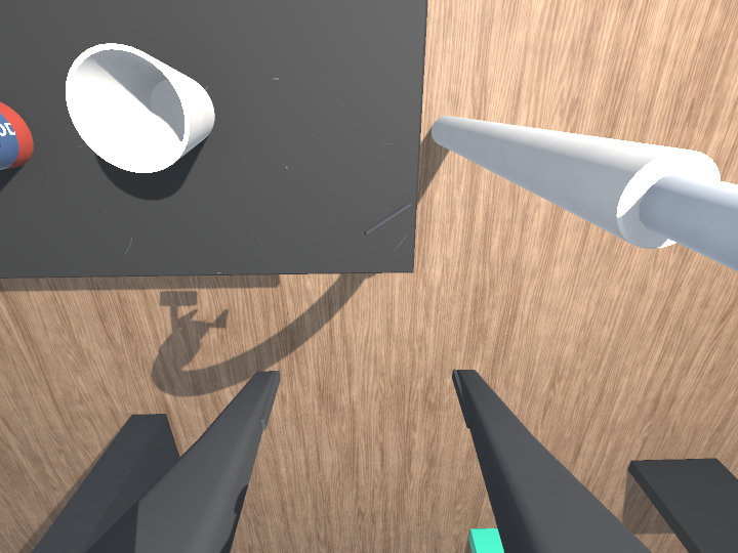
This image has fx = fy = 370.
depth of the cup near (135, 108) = 28.4 centimeters.
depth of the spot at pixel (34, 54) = 28.6 centimeters.
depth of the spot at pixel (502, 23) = 106.1 centimeters.
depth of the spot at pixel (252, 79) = 29.6 centimeters.
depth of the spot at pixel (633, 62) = 111.3 centimeters.
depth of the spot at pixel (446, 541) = 214.0 centimeters.
